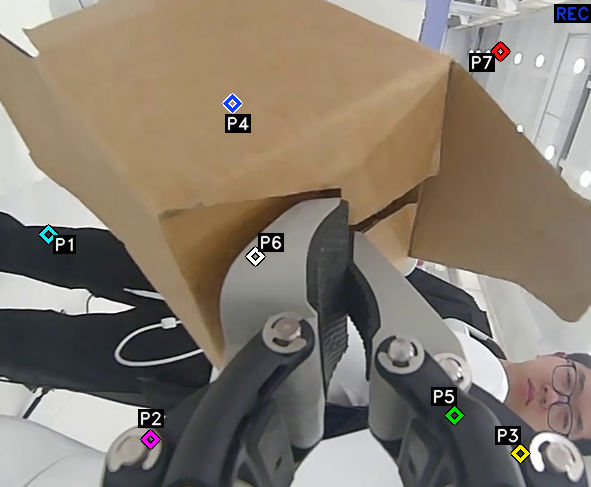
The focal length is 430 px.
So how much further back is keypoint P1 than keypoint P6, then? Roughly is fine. 1041 millimeters
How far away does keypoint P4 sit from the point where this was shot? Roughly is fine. 121 millimeters
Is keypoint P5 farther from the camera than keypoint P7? no
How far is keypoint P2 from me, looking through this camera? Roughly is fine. 77 millimeters
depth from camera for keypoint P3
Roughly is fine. 70 millimeters
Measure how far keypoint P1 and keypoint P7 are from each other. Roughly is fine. 8054 millimeters
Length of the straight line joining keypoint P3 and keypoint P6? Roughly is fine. 67 millimeters
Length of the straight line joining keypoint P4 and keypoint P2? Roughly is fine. 86 millimeters
